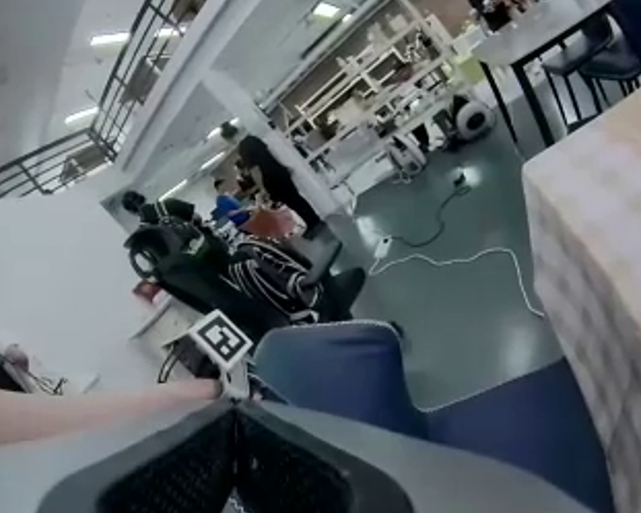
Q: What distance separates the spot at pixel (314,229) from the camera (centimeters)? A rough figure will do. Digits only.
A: 376
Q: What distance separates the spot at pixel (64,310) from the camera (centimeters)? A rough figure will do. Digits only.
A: 177
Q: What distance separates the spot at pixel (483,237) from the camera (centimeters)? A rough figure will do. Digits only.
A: 167
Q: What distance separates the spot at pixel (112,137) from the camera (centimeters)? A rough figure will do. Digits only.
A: 419
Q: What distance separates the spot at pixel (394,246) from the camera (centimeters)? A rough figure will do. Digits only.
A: 227
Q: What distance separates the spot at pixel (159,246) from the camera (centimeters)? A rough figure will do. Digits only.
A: 92
